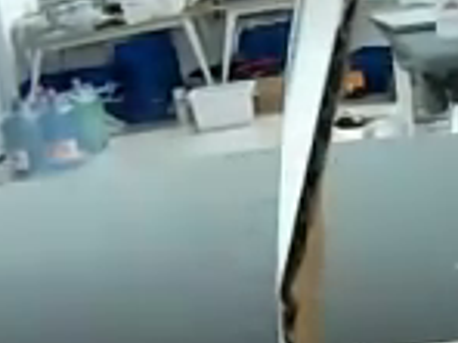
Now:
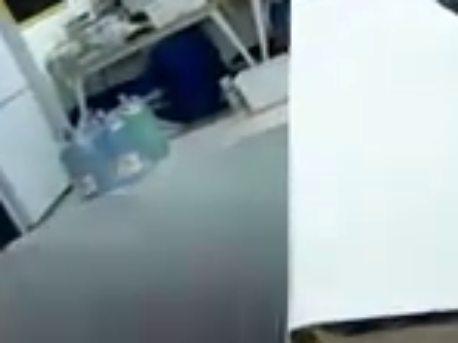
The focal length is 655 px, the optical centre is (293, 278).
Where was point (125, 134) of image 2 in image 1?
[69, 119]
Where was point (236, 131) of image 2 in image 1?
[185, 145]
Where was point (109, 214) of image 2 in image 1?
[69, 195]
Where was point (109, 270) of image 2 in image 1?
[66, 251]
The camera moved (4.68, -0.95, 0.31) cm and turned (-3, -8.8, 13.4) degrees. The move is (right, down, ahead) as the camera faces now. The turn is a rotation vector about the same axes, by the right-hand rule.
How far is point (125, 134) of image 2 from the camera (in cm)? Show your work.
Match in image 1: (69, 119)
Lens distortion: too large to triangulate
Depth by eye ~ 380.4 cm
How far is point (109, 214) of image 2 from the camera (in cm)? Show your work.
Match in image 1: (69, 195)
Lens distortion: too large to triangulate
Depth by eye ~ 70.5 cm
